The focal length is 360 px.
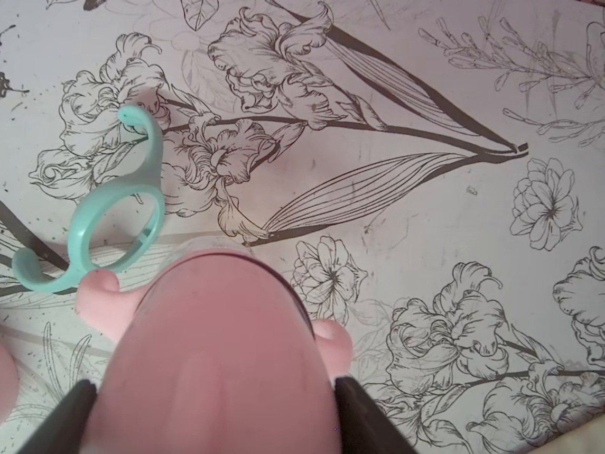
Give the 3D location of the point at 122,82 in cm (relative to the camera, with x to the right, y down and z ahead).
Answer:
(-13.4, -10.1, 23.7)

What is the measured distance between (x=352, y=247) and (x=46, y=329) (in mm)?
231

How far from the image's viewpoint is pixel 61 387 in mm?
229

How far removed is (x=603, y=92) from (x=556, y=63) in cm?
4.2

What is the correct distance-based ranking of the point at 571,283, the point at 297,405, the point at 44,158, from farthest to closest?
the point at 571,283 > the point at 44,158 > the point at 297,405

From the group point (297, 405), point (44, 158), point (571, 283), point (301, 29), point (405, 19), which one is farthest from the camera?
point (571, 283)

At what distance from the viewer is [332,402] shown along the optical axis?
0.310 feet

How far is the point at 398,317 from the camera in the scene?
0.30m

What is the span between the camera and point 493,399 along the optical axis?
315mm

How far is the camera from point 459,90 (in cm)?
30.8

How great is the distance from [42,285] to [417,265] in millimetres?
267

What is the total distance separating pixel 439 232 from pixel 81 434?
27.6cm

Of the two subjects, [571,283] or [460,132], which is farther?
[571,283]

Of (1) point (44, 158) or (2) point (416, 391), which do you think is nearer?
(1) point (44, 158)

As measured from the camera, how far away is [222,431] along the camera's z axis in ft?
0.24

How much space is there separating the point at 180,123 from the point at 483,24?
249mm

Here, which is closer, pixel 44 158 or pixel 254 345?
pixel 254 345

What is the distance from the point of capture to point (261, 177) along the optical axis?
0.27m

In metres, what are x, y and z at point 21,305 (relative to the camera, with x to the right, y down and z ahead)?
(-0.200, 0.054, 0.220)

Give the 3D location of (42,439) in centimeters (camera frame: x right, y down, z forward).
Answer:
(-5.3, 4.1, 6.6)

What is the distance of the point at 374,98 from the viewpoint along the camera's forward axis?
0.29 m

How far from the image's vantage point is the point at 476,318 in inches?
12.28

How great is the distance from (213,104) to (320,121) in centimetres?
8.2
